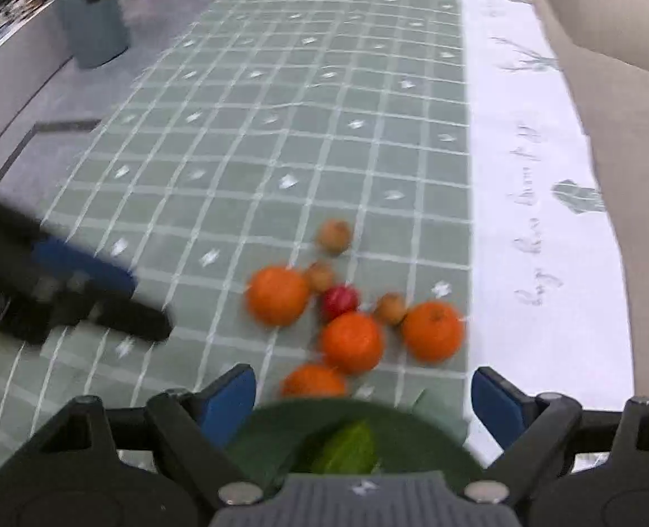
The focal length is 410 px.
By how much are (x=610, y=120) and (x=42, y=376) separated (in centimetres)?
71.3

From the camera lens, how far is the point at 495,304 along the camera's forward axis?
0.320 m

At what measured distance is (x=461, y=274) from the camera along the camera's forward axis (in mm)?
336

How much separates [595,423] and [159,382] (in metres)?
0.302

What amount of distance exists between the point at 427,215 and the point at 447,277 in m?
0.065

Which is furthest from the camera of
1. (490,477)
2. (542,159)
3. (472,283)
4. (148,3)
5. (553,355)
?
(148,3)

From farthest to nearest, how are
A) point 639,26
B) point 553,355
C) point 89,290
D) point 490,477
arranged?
point 639,26 → point 553,355 → point 89,290 → point 490,477

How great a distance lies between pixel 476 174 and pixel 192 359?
0.314m

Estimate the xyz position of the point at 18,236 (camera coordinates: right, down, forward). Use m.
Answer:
(-0.145, -0.014, 0.159)

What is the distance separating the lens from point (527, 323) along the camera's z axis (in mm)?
308

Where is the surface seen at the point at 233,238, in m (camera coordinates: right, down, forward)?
(-0.082, -0.022, 0.368)

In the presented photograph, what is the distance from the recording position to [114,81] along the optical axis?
1.309m

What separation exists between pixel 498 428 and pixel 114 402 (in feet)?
0.970

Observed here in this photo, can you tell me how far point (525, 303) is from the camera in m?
0.318

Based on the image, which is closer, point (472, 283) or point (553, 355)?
point (553, 355)

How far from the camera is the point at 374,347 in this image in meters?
0.276

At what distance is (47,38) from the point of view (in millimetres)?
1316

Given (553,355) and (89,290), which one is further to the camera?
(553,355)

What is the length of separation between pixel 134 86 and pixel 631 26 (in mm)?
897

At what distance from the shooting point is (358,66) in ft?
1.659

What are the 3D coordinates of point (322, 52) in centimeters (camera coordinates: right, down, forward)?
(-0.8, -29.2, 53.0)

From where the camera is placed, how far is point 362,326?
0.921 ft

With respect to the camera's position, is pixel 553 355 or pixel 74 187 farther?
pixel 74 187
